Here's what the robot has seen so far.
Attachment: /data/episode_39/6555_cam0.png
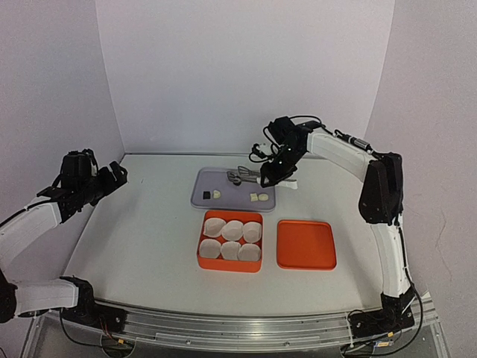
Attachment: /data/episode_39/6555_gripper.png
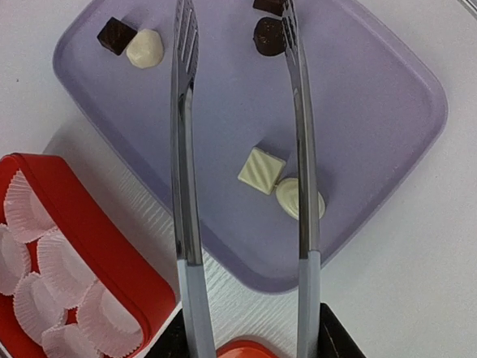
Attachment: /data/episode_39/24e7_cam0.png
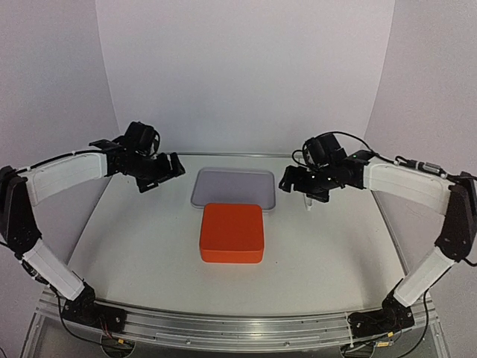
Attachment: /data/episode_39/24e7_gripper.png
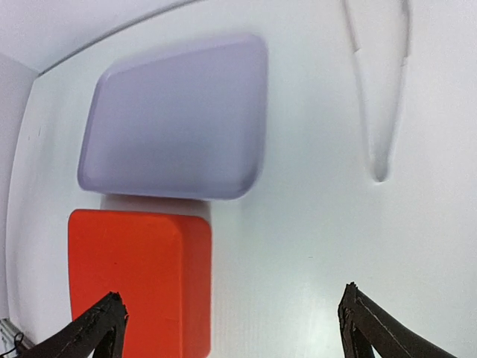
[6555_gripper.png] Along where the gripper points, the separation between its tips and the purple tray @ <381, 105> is fourteen centimetres.
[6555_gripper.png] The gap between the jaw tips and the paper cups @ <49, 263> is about twenty-two centimetres.
